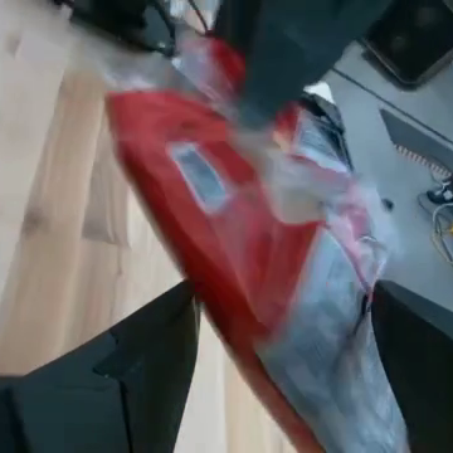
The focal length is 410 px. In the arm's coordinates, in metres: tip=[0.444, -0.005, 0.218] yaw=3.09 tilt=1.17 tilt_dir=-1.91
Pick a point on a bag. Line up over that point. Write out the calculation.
Bag: pixel (258, 252)
Where the gripper would land: (290, 299)
Error right in the picture ≈ -0.016 m
Error up in the picture ≈ 0.002 m
Picture right, in the arm's axes = (cos(yaw), sin(yaw)) = (cos(3.09), sin(3.09)) = (-0.999, 0.052)
Picture up, in the arm's axes = (-sin(yaw), cos(yaw)) = (-0.052, -0.999)
Move = error right · picture right + error up · picture up = -0.016 · (-0.999, 0.052) + 0.002 · (-0.052, -0.999) = (0.016, -0.003) m
New position = tip + move = (0.444, -0.005) + (0.016, -0.003) = (0.460, -0.008) m
Distance to move = √(0.016² + (-0.003)²) = 0.016 m
Lined up before moving (within 0.02 m)? 0.016 < 0.02, so yes
